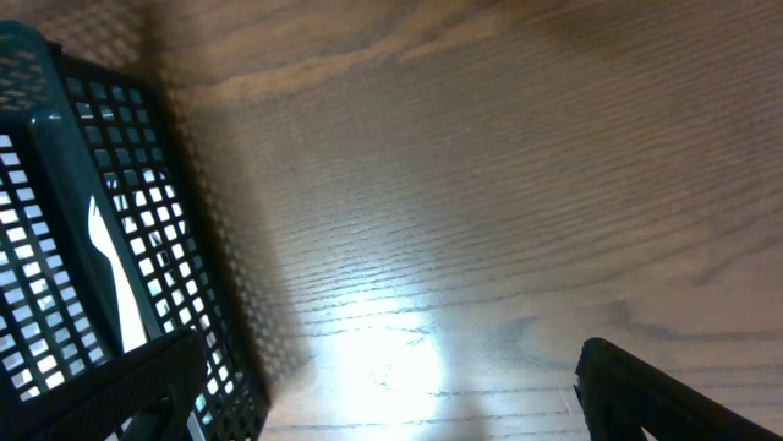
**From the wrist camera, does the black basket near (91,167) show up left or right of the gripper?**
Left.

